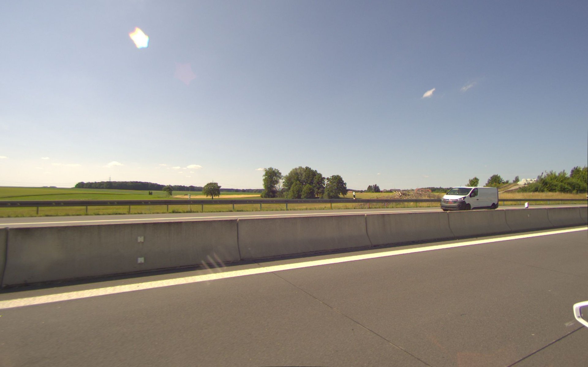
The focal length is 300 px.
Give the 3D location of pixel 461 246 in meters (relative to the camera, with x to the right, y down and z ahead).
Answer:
(4.26, 1.50, 7.77)

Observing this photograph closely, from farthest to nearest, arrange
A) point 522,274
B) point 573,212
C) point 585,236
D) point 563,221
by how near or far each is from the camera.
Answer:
1. point 573,212
2. point 563,221
3. point 585,236
4. point 522,274

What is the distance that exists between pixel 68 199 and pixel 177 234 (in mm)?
13676

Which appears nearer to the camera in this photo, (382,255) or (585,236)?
(382,255)

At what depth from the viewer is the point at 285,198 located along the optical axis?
21899 millimetres

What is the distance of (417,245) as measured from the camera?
25.4 ft

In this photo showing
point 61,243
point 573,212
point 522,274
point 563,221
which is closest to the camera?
point 61,243

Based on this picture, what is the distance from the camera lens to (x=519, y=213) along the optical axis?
39.9 feet

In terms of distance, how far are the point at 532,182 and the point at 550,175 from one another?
13.2m

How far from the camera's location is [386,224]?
8.32m

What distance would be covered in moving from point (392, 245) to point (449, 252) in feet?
4.12

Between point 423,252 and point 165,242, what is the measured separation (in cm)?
568

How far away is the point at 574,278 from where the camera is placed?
5.05 meters

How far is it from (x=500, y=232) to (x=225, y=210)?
13589 millimetres

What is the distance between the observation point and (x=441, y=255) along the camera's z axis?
6.57 meters

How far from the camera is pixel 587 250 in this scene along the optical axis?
7.34 metres

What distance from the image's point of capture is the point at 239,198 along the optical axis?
20001 millimetres

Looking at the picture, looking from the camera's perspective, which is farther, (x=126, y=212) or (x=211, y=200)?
(x=211, y=200)

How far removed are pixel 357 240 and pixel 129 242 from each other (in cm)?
501

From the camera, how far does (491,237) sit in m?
9.40

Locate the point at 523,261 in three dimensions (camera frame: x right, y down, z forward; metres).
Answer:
(4.70, 1.50, 6.25)

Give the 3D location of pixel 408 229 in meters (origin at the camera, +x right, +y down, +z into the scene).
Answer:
(3.25, 1.22, 8.70)

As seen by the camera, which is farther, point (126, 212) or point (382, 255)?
point (126, 212)
